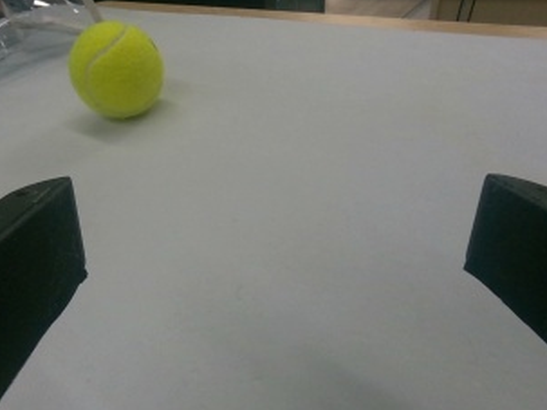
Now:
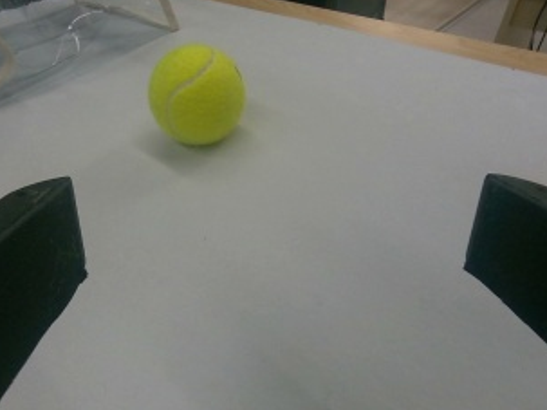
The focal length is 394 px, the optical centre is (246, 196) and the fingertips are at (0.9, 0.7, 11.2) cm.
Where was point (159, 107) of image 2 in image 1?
[79, 80]
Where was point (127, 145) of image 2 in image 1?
[56, 128]
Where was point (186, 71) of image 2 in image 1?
[100, 42]
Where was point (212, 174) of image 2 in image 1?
[137, 139]
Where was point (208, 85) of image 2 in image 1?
[122, 53]
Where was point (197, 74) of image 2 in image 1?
[110, 44]
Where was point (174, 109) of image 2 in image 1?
[92, 79]
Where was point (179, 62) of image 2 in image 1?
[93, 35]
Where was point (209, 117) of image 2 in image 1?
[128, 83]
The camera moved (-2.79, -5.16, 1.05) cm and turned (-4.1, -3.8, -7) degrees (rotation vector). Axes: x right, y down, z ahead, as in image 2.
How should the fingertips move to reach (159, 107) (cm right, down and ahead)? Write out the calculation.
Same point in image 1: (79, 80)
Lens distortion: small
Without the rotation = (79, 80) rotated by (4.1, 3.8, 7) degrees = (122, 34)
Parallax in y = 34 - 107 = -73 px
Pixels from centre = 34 - 196 = -162 px
Depth = (focal length · move down - pixels from centre · move ahead) / parallax = (394 · (-5.16) - (-162) · 1.05) / (-73) = (-2033.04 - (-170.1)) / (-73) = -1862.94 / (-73) = 25.5 cm
Right of the camera = (x - centre x) · depth / focal length = (159 - 246) · 25.5 / 394 = -5.6 cm
Down from the camera = (y - centre y) · depth / focal length = (107 - 196) · 25.5 / 394 = -5.8 cm
From the fingertips = (right, down, depth) - fingertips = (-5.6, -5.8, 25.5) - (0.9, 0.7, 11.2) = (-6.5, -6.5, 14.3) cm
Between the fingers? no
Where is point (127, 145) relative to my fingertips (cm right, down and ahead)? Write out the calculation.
Same point in image 1: (56, 128)
Lens distortion: small
Without the rotation = (56, 128) rotated by (4.1, 3.8, 7) degrees = (95, 80)
Parallax in y = 80 - 145 = -65 px
Pixels from centre = 80 - 196 = -116 px
Depth = (focal length · move down - pixels from centre · move ahead) / parallax = (394 · (-5.16) - (-116) · 1.05) / (-65) = (-2033.04 - (-121.8)) / (-65) = -1911.24 / (-65) = 29.4 cm
Right of the camera = (x - centre x) · depth / focal length = (127 - 246) · 29.4 / 394 = -8.9 cm
Down from the camera = (y - centre y) · depth / focal length = (145 - 196) · 29.4 / 394 = -3.8 cm
From the fingertips = (right, down, depth) - fingertips = (-8.9, -3.8, 29.4) - (0.9, 0.7, 11.2) = (-9.8, -4.5, 18.2) cm
Between the fingers? no
